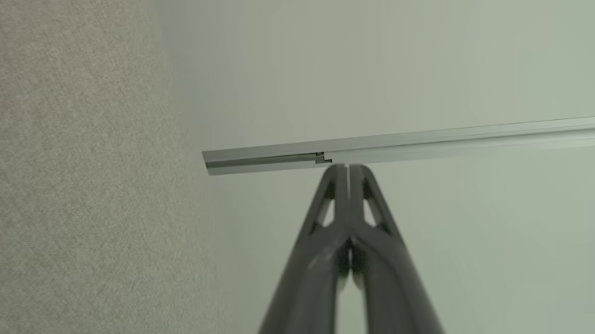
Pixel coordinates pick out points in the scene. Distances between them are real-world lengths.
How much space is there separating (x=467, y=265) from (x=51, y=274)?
70.2 centimetres

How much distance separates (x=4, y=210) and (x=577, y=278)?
0.903 m

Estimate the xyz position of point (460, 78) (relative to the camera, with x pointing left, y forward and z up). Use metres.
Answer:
(-0.235, 0.528, 0.128)

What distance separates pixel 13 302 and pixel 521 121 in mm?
604

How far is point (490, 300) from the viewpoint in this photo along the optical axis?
2.585 feet

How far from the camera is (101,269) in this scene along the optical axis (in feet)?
0.838

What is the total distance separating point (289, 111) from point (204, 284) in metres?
0.284

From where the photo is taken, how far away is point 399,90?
0.554 metres

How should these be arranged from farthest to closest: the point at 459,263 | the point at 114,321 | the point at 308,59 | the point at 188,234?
the point at 459,263
the point at 308,59
the point at 188,234
the point at 114,321

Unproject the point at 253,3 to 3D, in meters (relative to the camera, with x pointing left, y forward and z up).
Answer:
(0.061, 0.518, 0.222)

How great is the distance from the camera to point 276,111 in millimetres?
602

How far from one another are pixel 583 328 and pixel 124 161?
998 mm

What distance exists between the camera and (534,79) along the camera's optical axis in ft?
1.682

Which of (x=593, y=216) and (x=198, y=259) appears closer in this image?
(x=198, y=259)

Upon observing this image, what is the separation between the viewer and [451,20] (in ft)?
1.587

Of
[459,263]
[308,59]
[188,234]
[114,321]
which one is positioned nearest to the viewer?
[114,321]

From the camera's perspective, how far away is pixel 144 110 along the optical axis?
316 millimetres

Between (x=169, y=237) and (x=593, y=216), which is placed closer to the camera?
(x=169, y=237)

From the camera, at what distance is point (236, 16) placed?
1.748ft

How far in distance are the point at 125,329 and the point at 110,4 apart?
22.0 cm

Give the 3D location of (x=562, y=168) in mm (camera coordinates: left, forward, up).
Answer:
(-439, 594, -7)

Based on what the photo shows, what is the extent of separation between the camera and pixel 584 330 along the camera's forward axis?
823mm

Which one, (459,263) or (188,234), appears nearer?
(188,234)
